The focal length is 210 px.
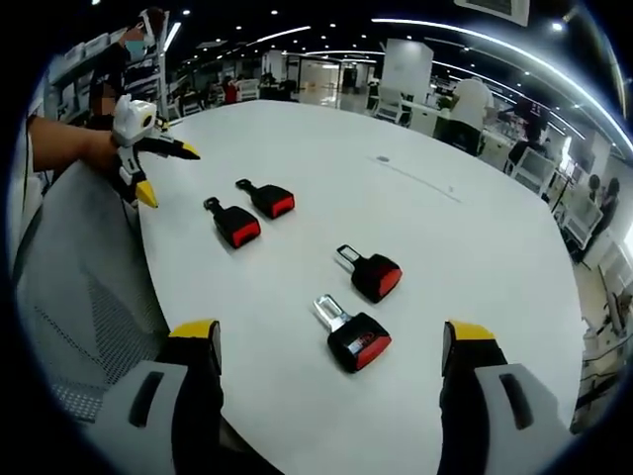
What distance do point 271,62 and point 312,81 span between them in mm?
1342

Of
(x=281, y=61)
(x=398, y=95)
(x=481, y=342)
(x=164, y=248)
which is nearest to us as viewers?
(x=481, y=342)

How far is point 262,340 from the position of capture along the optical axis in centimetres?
20.1

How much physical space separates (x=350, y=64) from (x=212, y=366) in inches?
273.78

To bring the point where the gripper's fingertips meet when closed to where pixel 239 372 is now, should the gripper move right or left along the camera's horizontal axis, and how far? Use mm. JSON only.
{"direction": "left", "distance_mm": 88}

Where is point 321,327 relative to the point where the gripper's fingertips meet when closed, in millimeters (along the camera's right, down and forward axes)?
(-5, 39, 95)

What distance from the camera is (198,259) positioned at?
0.893 feet

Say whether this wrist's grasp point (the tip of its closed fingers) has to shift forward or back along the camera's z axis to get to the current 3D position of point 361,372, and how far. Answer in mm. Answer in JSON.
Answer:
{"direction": "forward", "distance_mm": 57}

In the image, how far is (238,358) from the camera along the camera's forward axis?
0.594 feet

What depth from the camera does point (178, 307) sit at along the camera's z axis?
0.211m

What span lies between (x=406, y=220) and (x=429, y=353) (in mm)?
259

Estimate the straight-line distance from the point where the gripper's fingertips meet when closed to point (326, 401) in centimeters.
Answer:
10.2

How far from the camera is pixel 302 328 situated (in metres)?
0.218

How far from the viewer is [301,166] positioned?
0.532 m

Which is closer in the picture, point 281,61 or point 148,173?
point 148,173

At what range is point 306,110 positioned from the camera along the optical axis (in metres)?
1.183

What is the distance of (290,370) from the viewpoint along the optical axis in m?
0.180

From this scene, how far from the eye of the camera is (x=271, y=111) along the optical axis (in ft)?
3.696

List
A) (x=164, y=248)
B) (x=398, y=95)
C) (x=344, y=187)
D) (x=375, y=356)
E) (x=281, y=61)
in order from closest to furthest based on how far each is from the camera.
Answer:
(x=375, y=356) < (x=164, y=248) < (x=344, y=187) < (x=398, y=95) < (x=281, y=61)

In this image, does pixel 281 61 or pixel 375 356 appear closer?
pixel 375 356

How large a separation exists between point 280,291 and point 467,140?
258.5 cm

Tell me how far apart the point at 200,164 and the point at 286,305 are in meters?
0.524

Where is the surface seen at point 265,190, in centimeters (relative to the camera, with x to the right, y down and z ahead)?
(-10.3, -8.4, 36.1)

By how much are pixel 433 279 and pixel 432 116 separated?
3599mm

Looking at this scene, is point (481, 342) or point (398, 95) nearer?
point (481, 342)

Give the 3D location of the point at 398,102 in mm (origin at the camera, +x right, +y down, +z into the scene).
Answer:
(1288, -2314, 2898)

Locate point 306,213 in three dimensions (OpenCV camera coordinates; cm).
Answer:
(-3.0, -4.4, 37.6)
